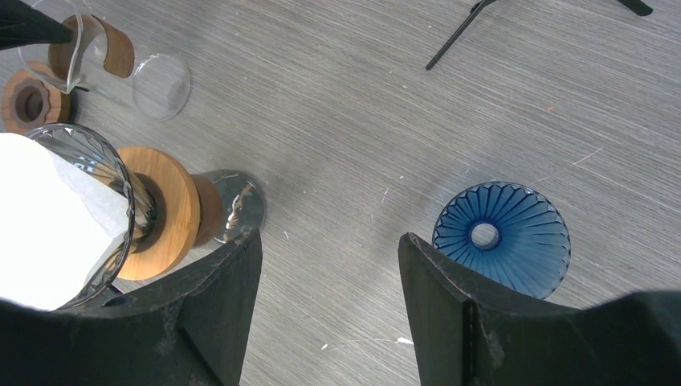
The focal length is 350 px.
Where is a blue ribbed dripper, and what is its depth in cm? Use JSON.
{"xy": [502, 237], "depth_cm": 31.8}
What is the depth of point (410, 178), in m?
0.35
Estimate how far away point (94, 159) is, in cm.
19.4
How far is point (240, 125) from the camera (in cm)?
39.6
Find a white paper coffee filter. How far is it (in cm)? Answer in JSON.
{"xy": [40, 225], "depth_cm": 16.6}
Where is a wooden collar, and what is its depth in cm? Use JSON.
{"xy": [165, 213], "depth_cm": 25.2}
